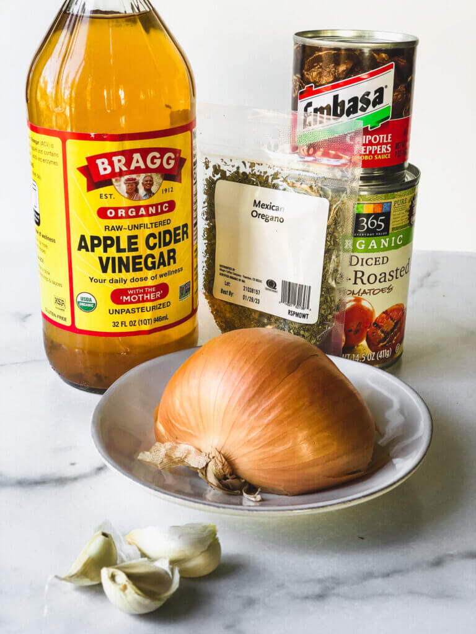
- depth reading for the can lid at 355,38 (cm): 66.1
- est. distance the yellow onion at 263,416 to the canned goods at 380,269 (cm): 14.7
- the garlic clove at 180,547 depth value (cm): 51.8
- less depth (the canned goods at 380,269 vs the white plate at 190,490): white plate
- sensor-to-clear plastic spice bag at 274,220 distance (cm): 66.2
